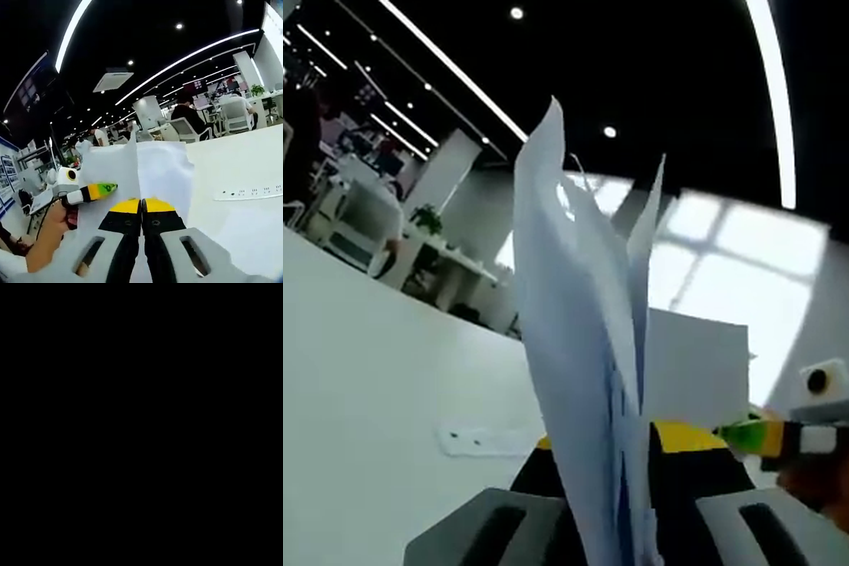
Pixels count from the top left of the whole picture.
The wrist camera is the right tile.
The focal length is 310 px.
which one is more distant the surface at column 451, row 155 or the surface at column 451, row 440
=> The surface at column 451, row 155.
What is the Euclidean distance between the surface at column 461, row 480 and the surface at column 451, row 440?
=> Around 2.9 in.
In this picture, how far from the camera is the surface at column 757, row 427?
=> Around 5.9 in.
If I'm looking through this camera, how far away is the surface at column 427, row 191?
=> Around 198.1 in.
At what distance from the camera does the surface at column 461, row 438 appear?
=> Around 13.7 in.
Need depth of the surface at column 461, row 480 from the camera.
=> Around 10.5 in.
i need the depth for the surface at column 769, row 431
=> Around 5.8 in.
Any idea how far the surface at column 451, row 155 is from the surface at column 427, row 191?
=> Around 31.6 in.
